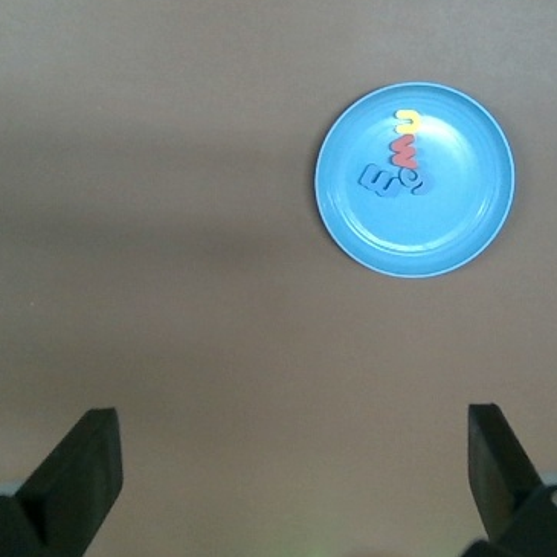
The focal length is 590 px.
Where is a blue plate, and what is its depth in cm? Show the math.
Pixel: (414, 174)
Endpoints: (315, 180), (513, 180)
Size in pixels = 513 - 315 = 198 px
Physical size ~ 19.7 cm
Depth = focal length * physical size / size in pixels = 590 * 19.7 / 198 = 58.7 cm
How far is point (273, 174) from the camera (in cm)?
61.5
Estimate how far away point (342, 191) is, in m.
0.61
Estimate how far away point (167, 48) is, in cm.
59.4
